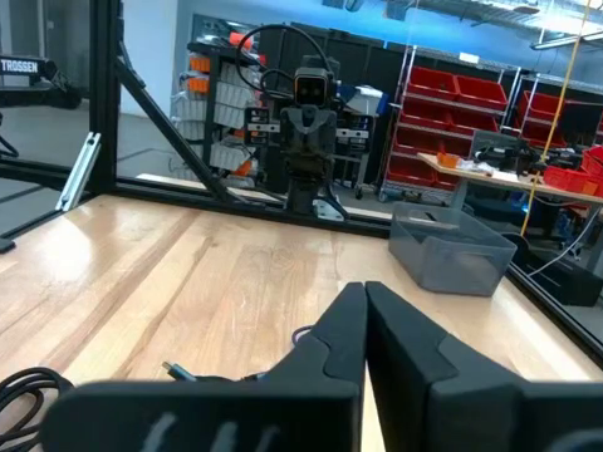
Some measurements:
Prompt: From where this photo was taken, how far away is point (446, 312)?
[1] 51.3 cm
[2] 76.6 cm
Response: 1

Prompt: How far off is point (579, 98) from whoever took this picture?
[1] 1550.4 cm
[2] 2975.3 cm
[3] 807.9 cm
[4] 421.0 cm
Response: 4

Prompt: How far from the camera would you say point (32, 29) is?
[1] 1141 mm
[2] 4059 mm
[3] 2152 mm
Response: 2

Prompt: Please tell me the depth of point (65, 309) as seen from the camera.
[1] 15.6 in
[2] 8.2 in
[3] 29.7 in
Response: 1

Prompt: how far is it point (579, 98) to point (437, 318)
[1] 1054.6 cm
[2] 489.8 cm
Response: 2

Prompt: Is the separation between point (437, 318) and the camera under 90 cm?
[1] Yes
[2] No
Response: 1

